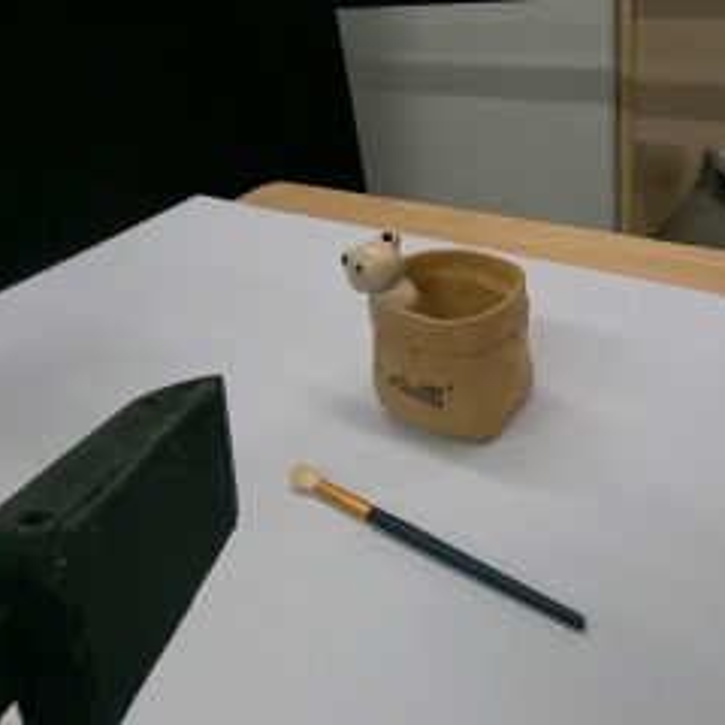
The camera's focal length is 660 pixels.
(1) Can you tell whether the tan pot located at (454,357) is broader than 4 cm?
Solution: yes
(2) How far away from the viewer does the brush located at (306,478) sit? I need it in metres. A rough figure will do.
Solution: 0.32 m
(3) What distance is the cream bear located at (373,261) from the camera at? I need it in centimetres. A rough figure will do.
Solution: 30 cm
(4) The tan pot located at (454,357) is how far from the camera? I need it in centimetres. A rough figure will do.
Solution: 30 cm
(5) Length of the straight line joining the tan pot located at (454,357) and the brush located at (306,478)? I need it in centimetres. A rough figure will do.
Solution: 10 cm
